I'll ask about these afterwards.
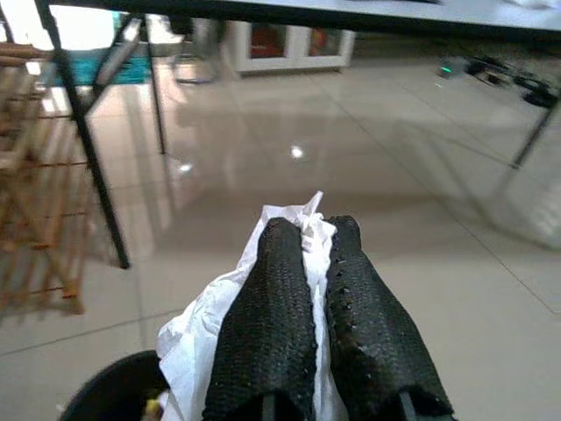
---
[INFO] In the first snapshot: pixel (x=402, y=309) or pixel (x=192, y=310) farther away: Pixel (x=192, y=310)
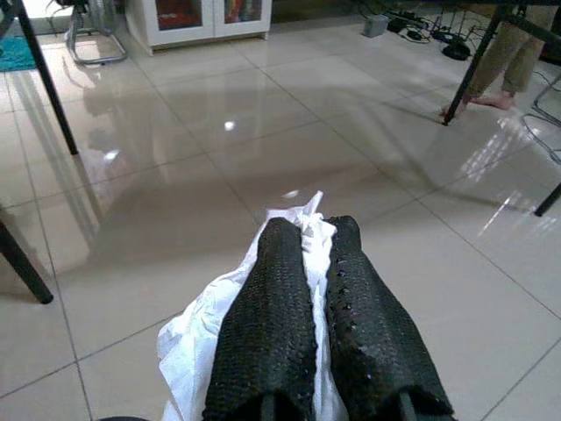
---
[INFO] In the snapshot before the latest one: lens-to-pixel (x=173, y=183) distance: 124.9 centimetres
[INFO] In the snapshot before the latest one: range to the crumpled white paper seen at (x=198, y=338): 8.3 centimetres
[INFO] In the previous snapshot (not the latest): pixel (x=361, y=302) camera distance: 6.2 centimetres
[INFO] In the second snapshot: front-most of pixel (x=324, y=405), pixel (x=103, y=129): Pixel (x=324, y=405)
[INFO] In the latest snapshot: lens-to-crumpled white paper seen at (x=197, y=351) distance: 7.9 centimetres
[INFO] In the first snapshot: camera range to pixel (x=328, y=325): 6.4 centimetres
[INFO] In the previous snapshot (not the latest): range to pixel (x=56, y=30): 57.9 centimetres
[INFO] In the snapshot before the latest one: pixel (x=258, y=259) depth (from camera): 7.3 centimetres
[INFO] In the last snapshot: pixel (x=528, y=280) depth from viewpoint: 101.3 centimetres
